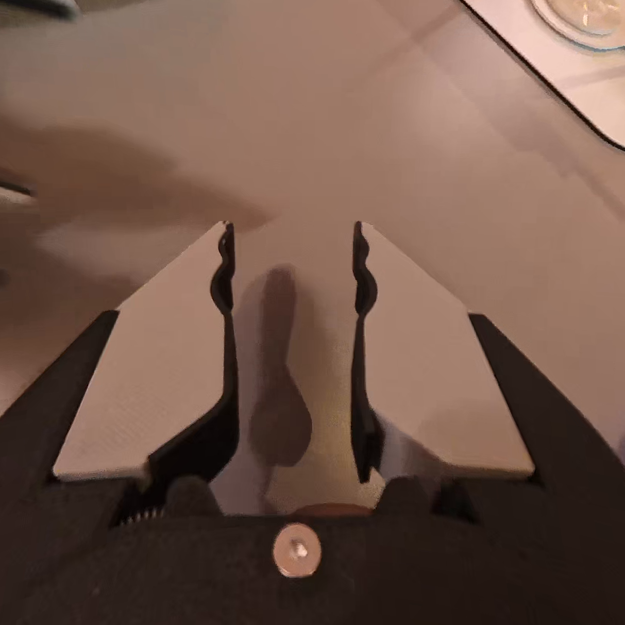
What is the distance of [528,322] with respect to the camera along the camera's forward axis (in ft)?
0.685

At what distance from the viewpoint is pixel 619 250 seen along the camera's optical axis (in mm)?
238

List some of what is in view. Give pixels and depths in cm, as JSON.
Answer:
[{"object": "white stand", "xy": [577, 28], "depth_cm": 28.4}]

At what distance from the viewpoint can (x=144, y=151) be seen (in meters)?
0.186

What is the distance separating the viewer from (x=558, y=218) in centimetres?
23.5

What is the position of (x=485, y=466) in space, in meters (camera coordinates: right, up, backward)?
(0.026, -0.023, -0.068)

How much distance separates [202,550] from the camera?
0.053 m

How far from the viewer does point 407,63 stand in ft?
0.807

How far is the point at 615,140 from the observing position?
10.33 inches

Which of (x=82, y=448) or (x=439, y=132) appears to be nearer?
(x=82, y=448)

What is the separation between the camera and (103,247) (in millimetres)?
169

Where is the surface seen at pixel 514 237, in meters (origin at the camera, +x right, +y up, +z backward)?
(0.107, 0.042, -0.223)

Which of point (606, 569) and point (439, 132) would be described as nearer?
point (606, 569)

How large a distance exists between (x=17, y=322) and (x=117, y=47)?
0.495ft

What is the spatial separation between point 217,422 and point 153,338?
0.025 metres

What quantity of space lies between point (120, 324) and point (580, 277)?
0.229 meters

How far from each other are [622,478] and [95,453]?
0.080m
